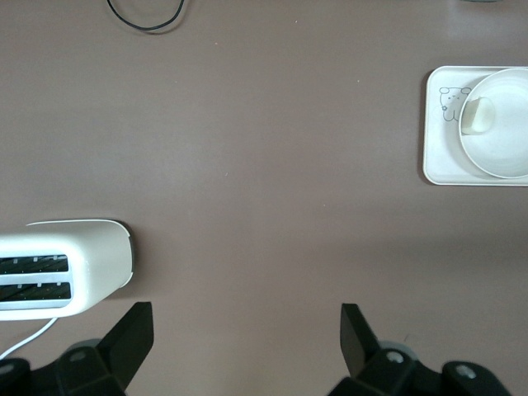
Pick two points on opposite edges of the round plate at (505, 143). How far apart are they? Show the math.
True size ≈ 18.6 cm
Edge pixels: (493, 73), (493, 176)
Apparent size = 176 - 73 = 103 px
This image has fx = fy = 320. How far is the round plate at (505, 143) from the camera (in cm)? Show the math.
Distance = focal length × true size / apparent size = 320 × 18.6 / 103 = 57.8 cm
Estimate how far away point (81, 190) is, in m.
0.61
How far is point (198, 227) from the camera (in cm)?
61.9
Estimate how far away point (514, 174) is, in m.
0.59
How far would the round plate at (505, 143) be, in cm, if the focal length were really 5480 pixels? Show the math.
Distance = focal length × true size / apparent size = 5480 × 18.6 / 103 = 989.6 cm
